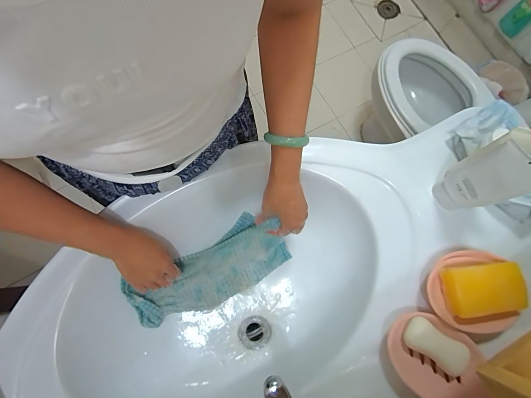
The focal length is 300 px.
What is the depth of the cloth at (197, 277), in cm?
56.0
